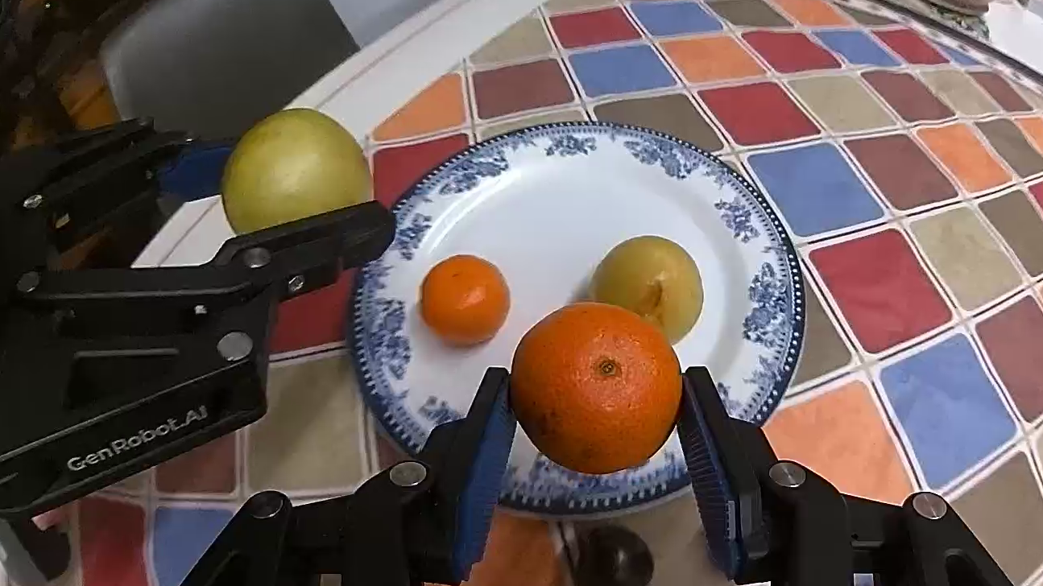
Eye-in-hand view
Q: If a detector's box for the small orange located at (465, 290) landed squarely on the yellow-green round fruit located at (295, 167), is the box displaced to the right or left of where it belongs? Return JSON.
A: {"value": "left"}
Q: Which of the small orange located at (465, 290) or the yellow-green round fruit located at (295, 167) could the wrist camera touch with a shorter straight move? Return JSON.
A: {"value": "the yellow-green round fruit"}
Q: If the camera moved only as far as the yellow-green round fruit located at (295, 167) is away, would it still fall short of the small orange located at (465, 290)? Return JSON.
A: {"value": "yes"}
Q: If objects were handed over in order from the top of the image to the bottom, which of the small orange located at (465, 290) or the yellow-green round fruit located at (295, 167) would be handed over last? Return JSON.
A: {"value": "the small orange"}
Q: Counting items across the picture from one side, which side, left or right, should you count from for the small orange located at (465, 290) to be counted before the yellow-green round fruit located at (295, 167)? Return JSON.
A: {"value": "right"}
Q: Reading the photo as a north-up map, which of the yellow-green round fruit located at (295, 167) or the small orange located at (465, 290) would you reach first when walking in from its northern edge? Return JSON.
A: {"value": "the yellow-green round fruit"}
